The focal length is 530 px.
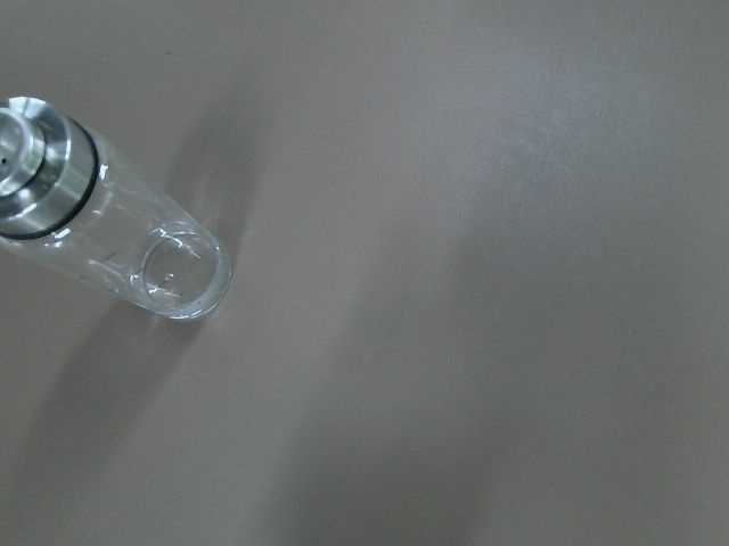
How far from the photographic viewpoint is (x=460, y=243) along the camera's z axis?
1.113ft

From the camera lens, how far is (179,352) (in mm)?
341

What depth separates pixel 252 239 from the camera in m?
0.354

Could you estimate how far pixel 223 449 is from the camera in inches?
12.74

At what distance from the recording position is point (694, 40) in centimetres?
35.6

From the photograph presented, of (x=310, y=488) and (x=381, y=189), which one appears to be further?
(x=381, y=189)

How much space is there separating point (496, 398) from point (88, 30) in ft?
1.327

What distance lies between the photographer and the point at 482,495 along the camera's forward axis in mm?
304

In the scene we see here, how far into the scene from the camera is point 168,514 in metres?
0.318

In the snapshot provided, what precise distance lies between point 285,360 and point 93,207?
15.9 cm

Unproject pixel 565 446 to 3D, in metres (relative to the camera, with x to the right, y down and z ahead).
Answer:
(0.116, 0.102, 0.306)

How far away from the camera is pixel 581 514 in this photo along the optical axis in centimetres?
29.7

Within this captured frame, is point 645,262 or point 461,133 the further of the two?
point 461,133

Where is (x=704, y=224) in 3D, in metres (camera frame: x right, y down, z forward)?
(0.211, -0.029, 0.327)

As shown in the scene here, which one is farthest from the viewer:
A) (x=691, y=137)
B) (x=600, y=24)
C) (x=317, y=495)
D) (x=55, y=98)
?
(x=55, y=98)

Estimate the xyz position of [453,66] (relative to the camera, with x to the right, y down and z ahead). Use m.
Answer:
(0.062, -0.144, 0.369)

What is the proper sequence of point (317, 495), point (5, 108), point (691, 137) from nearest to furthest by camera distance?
point (5, 108) < point (317, 495) < point (691, 137)

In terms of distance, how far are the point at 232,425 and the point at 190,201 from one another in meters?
0.154

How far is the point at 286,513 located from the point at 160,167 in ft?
0.808

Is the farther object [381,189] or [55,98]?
[55,98]

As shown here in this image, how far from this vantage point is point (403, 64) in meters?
0.373

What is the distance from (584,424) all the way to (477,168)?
0.172 m

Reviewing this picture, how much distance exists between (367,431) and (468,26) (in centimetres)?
28.7
